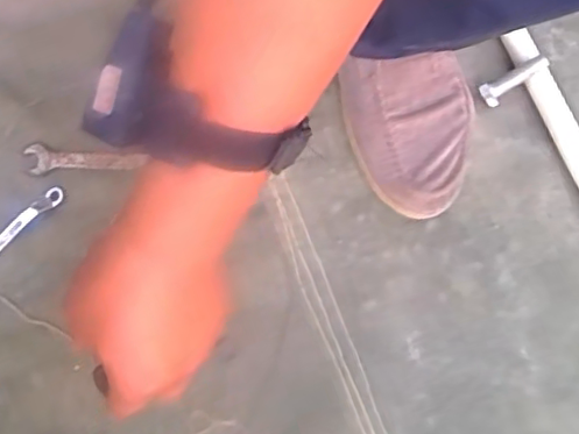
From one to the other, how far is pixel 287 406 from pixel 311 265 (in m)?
0.103

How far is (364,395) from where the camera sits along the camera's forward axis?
515 mm

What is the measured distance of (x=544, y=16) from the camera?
364 mm

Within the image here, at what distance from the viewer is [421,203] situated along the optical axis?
1.756ft

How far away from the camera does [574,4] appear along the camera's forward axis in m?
0.343

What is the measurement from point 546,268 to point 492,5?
248 millimetres

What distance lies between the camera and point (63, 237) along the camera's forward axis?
54.1 cm

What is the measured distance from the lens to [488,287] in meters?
0.540

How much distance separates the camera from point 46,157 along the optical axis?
55.3cm

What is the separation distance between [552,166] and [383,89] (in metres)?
0.154

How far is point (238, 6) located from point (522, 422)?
0.387 metres

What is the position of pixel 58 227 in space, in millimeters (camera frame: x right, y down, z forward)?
(-186, 6, 543)

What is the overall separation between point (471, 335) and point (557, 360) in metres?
0.062

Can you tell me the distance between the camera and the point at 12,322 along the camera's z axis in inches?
20.36

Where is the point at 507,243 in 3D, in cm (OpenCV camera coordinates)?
(16.7, 1.7, 55.0)

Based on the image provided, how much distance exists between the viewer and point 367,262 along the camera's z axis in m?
0.543

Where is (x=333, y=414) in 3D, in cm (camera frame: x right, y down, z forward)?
(3.0, 13.5, 50.8)
